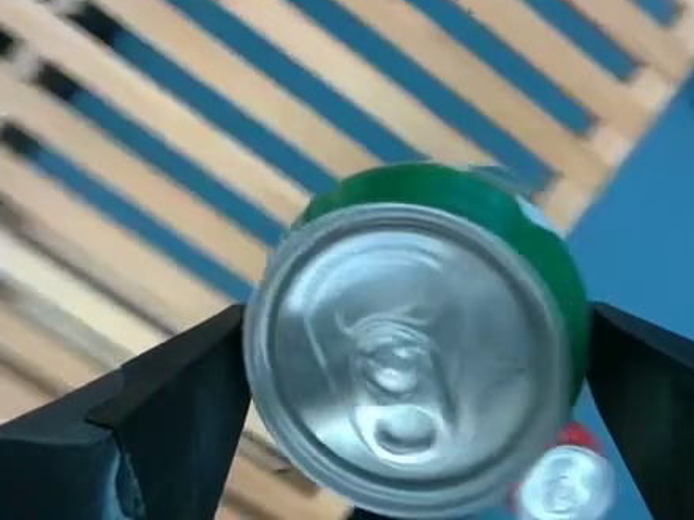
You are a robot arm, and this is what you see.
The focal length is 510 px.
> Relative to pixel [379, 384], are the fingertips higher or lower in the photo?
Higher.
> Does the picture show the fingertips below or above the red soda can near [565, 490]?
Above.
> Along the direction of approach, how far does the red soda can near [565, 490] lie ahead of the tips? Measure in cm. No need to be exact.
12 cm.
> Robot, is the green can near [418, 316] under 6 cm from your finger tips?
Yes.
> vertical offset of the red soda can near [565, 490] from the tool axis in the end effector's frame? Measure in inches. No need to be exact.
7 in down.
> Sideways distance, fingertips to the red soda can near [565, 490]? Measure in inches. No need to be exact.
4 in right.
